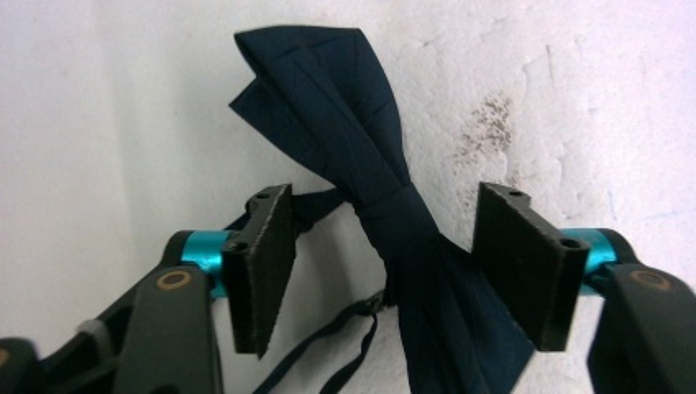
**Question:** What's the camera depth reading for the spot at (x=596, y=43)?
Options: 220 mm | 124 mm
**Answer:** 124 mm

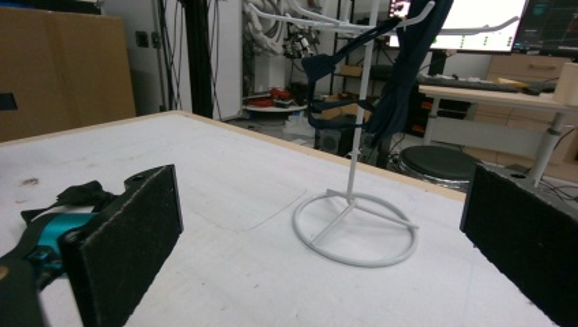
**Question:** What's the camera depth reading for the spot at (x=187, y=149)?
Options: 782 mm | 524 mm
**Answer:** 524 mm

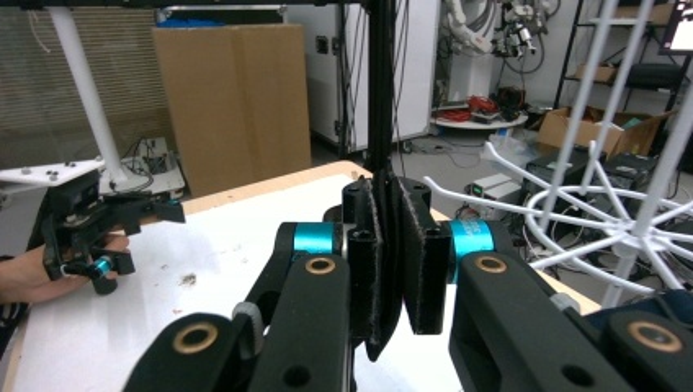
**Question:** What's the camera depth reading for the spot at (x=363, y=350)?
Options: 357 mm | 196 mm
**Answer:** 357 mm

